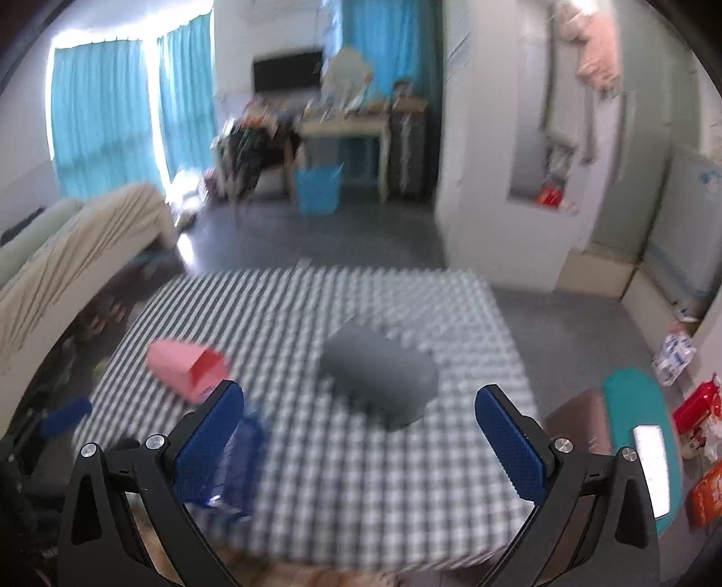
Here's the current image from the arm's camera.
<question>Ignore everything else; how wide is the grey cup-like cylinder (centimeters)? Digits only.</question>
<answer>6.3</answer>
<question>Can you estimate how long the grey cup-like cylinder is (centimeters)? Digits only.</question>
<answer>10.7</answer>
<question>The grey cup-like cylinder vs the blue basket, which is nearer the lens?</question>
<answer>grey cup-like cylinder</answer>
